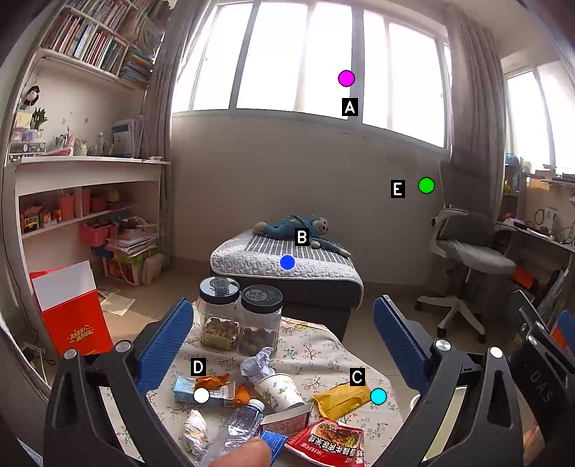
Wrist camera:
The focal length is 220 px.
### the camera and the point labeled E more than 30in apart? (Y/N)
Y

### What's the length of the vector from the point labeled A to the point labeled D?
approximately 64.3in

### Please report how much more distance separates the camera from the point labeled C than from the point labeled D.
approximately 2.1in

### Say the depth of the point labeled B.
approximately 30.5in

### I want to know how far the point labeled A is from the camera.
approximately 43.9in

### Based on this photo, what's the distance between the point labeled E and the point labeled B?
approximately 44.0in

